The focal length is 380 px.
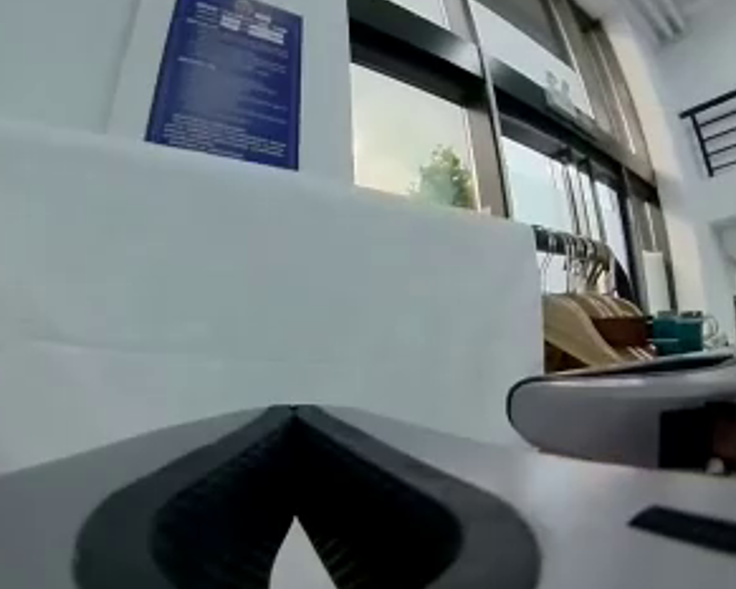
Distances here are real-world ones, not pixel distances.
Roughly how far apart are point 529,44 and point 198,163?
3.149 meters

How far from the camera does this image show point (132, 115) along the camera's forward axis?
52.1 cm

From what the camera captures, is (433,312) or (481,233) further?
(481,233)

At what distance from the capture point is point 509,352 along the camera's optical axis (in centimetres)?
33.6

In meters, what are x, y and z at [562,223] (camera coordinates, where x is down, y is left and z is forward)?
(-0.356, -1.076, 2.034)

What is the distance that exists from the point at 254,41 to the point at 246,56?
0.049 meters

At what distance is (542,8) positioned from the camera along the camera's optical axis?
111.73 inches

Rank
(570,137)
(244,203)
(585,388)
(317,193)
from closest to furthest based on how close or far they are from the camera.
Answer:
(585,388)
(244,203)
(317,193)
(570,137)

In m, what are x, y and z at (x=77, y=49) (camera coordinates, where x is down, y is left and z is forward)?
(-0.427, 0.507, 0.461)

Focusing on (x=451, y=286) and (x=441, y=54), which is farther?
(x=441, y=54)

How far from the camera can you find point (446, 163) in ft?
5.171

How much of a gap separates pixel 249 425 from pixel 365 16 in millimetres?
1531

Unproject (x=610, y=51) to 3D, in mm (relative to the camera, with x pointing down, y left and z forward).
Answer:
(-2428, -2729, 3378)

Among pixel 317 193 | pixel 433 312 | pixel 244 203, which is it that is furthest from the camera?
pixel 433 312

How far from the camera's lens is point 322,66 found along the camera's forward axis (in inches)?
30.21

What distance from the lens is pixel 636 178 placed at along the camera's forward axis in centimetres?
285.9

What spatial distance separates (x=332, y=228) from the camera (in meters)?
0.246

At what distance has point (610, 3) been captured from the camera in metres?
3.199

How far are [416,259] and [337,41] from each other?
792 millimetres

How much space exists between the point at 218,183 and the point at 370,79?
1.404 metres

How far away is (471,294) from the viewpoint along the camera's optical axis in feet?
1.033

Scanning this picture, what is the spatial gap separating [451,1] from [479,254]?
2047mm
